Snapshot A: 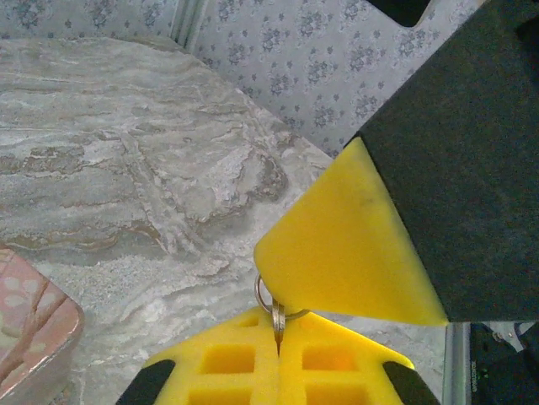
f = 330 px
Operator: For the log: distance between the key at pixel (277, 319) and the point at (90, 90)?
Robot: 480 mm
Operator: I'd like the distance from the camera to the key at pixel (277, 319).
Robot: 80 mm
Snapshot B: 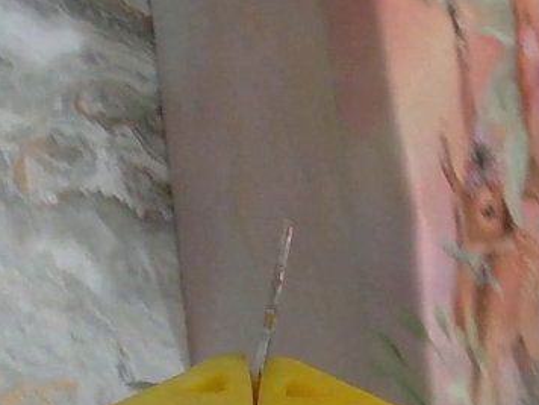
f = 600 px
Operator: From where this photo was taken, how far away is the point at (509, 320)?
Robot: 141 mm
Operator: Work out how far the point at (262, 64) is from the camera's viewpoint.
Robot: 141 mm
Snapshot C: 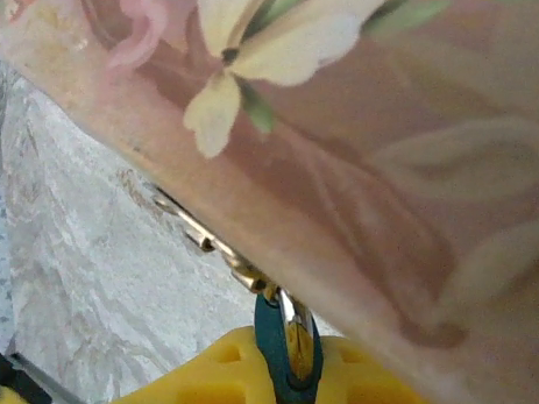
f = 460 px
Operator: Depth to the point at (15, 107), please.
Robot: 531 mm
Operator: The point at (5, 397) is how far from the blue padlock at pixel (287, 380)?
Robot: 118 mm
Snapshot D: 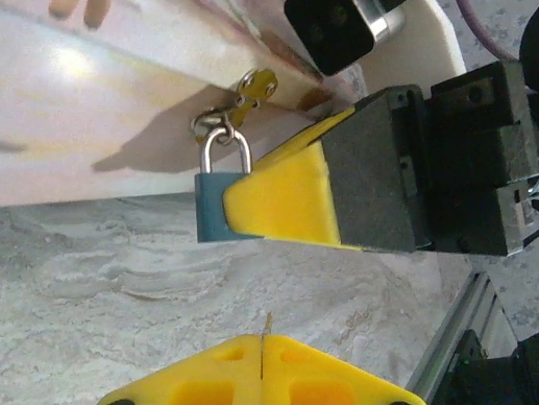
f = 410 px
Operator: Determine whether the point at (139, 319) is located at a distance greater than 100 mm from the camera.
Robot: yes
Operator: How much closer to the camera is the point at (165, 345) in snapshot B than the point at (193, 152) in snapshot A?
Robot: 275 mm
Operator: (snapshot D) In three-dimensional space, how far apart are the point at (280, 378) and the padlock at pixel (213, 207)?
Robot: 77 mm
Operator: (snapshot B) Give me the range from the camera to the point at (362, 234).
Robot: 124 mm
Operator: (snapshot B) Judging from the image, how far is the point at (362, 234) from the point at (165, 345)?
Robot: 82 mm
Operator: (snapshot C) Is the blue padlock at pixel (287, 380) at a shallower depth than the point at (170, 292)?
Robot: yes
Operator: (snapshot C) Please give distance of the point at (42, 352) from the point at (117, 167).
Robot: 290 mm
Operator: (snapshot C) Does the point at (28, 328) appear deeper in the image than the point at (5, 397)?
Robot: yes
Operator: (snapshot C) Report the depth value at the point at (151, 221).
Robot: 333 mm
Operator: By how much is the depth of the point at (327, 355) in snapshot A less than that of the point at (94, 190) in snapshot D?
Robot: 72 mm
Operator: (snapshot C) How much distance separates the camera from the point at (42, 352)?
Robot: 528 mm
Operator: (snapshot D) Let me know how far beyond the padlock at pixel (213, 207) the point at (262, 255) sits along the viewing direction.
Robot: 169 mm
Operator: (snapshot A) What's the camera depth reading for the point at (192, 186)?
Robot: 407 mm
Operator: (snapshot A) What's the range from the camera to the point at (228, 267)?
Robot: 348 mm
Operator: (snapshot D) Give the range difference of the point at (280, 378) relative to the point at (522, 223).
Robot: -75 mm
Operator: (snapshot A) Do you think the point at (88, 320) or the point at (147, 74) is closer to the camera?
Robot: the point at (88, 320)
